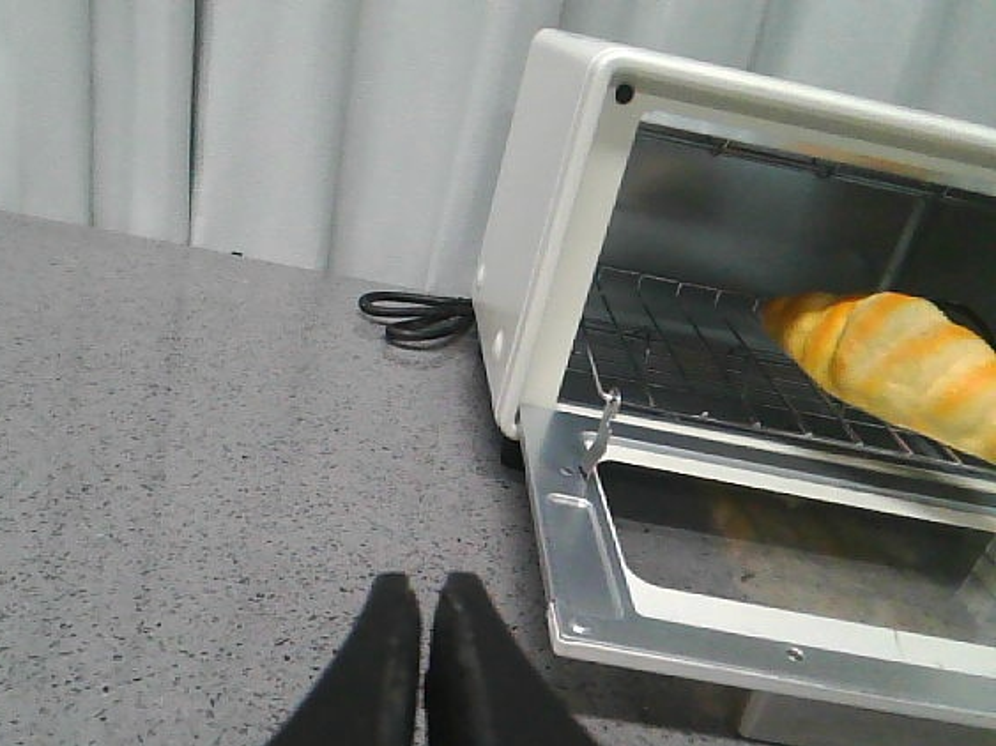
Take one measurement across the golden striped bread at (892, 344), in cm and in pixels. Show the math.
Actual size ≈ 5.7 cm
Endpoints: (867, 411), (911, 298)
Size in the image = √((911 − 867)² + (411 − 298)²) = 121 px
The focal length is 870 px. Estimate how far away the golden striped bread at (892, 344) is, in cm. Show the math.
Depth = focal length × actual size ÷ size in the image = 870 × 5.7 ÷ 121 = 41.0 cm
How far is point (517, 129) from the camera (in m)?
0.52
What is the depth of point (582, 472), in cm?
37.3
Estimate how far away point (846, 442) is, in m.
0.45
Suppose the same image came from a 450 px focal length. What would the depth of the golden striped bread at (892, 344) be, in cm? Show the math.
Depth = focal length × actual size ÷ size in the image = 450 × 5.7 ÷ 121 = 21.2 cm
